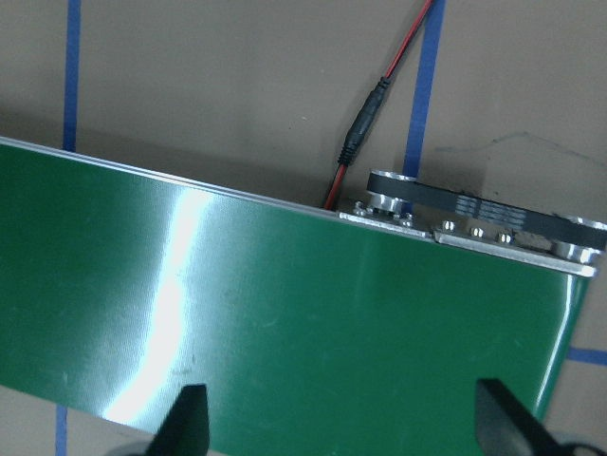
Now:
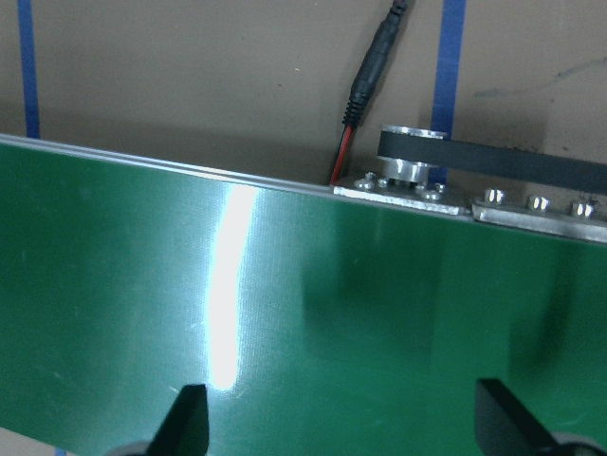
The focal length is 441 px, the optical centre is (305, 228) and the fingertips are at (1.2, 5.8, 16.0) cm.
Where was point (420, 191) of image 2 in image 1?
[397, 218]
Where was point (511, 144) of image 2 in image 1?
[460, 188]
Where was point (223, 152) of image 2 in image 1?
[238, 175]
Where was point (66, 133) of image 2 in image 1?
[100, 148]
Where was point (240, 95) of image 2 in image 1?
[256, 133]
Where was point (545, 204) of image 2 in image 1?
[482, 233]
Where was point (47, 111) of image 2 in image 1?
[85, 130]
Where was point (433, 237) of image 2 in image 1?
[405, 252]
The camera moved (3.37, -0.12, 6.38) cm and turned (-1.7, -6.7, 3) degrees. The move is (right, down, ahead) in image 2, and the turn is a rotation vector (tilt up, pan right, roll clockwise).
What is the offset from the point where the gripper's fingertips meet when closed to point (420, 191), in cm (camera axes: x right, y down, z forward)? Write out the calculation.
Match in image 1: (397, 218)
Lens distortion: small
Corrected for the turn = (397, 218) rotated by (1.7, 6.7, -3) degrees = (452, 198)
Parallax in x = 452 − 420 = 32 px
Pixels from centre = 452 − 305 = 147 px
Depth = (focal length × move right − pixels from centre × move ahead) / parallax = (441 × 3.37 − 147 × 6.38) / 32 = (1486.17 − 937.86) / 32 = 548.31 / 32 = 17.1 cm
Right of the camera = (x − centre x) × depth / focal length = (420 − 305) × 17.1 / 441 = 4.5 cm
Down from the camera = (y − centre y) × depth / focal length = (191 − 228) × 17.1 / 441 = -1.4 cm
From the fingertips = (right, down, depth) − fingertips = (4.5, -1.4, 17.1) − (1.2, 5.8, 16.0) = (3.3, -7.2, 1.1) cm
Between the fingers? no
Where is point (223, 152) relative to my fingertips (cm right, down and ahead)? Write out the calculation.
Match in image 1: (238, 175)
Lens distortion: small
Corrected for the turn = (238, 175) rotated by (1.7, 6.7, -3) degrees = (287, 165)
Parallax in x = 287 − 223 = 64 px
Pixels from centre = 287 − 305 = -18 px
Depth = (focal length × move right − pixels from centre × move ahead) / parallax = (441 × 3.37 − (-18) × 6.38) / 64 = (1486.17 − (-114.84)) / 64 = 1601.01 / 64 = 25.0 cm
Right of the camera = (x − centre x) × depth / focal length = (223 − 305) × 25.0 / 441 = -4.6 cm
Down from the camera = (y − centre y) × depth / focal length = (152 − 228) × 25.0 / 441 = -4.3 cm
From the fingertips = (right, down, depth) − fingertips = (-4.6, -4.3, 25.0) − (1.2, 5.8, 16.0) = (-5.8, -10.1, 9.0) cm
Between the fingers? no
